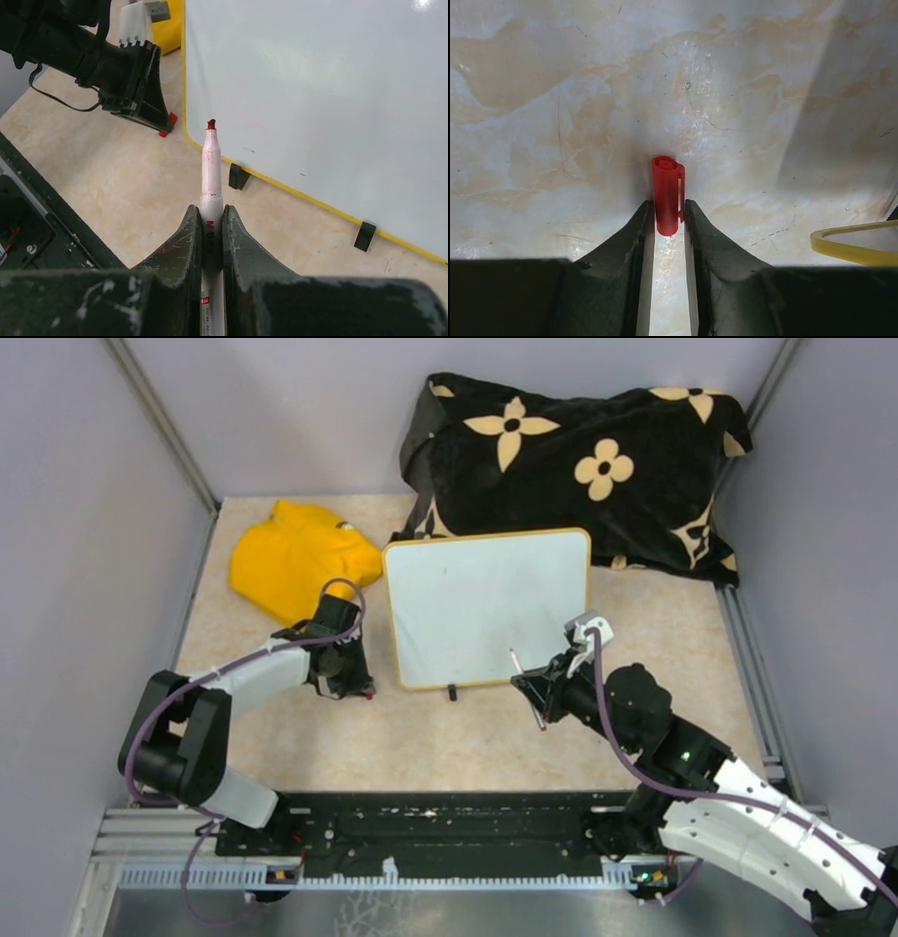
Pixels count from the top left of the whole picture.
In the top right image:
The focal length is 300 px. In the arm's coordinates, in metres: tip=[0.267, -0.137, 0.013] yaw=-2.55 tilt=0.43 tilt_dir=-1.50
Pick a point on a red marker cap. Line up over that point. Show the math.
Red marker cap: pixel (668, 196)
Going straight down, the gripper lands at: (669, 207)
Offset right in the image ≈ -0.001 m
Offset up in the image ≈ 0.008 m
Image right, in the arm's axes = (cos(yaw), sin(yaw)) = (cos(-2.55), sin(-2.55)) = (-0.830, -0.558)
Image up, in the arm's axes = (-sin(yaw), cos(yaw)) = (0.558, -0.830)
Move = offset right × image right + offset up × image up = -0.001 × (-0.830, -0.558) + 0.008 × (0.558, -0.830) = (0.005, -0.006) m
New position = tip + move = (0.267, -0.137) + (0.005, -0.006) = (0.272, -0.143) m
Distance to move = √(0.005² + (-0.006)²) = 0.008 m
Lined up already (within 0.02 m)? 0.008 < 0.02, so yes
